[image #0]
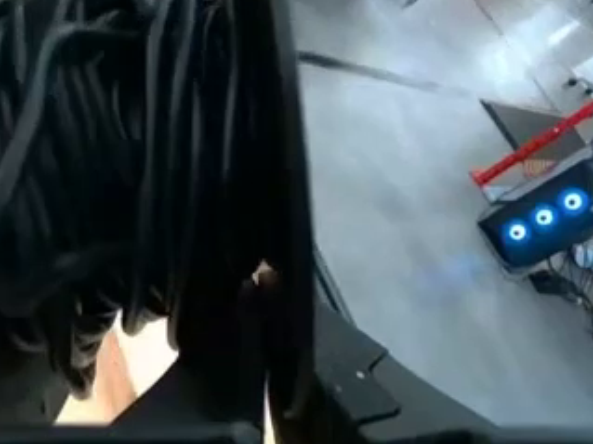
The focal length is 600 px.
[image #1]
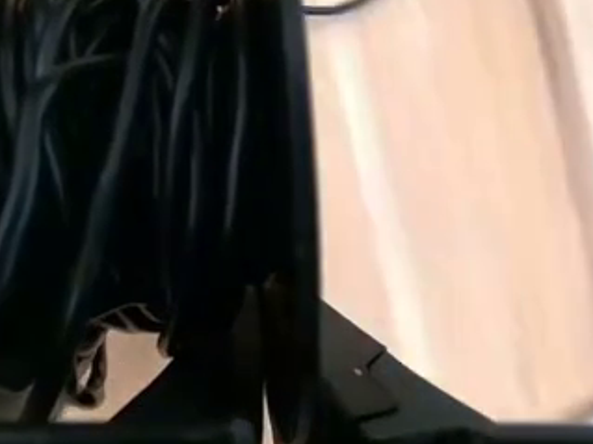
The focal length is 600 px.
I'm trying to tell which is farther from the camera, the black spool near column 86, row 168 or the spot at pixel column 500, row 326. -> The spot at pixel column 500, row 326.
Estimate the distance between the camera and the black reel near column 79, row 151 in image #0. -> 0.3 ft.
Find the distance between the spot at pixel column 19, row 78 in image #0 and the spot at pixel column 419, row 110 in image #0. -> 10.0 ft.
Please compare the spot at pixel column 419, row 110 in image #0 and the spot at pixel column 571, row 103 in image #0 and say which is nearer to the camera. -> The spot at pixel column 419, row 110 in image #0.
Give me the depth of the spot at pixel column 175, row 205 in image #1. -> 0.3 ft.
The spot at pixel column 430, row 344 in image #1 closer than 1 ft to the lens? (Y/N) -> Y.
